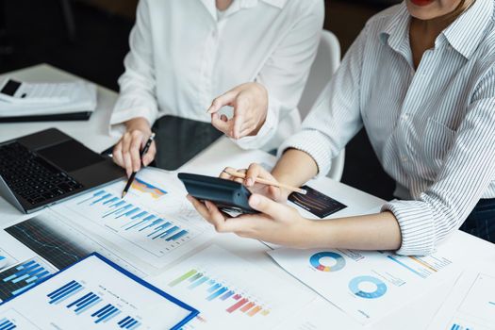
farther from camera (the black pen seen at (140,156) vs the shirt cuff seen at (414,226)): black pen
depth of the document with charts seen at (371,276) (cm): 122.3
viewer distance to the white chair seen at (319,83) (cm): 183.3
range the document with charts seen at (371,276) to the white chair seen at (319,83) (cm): 69.5
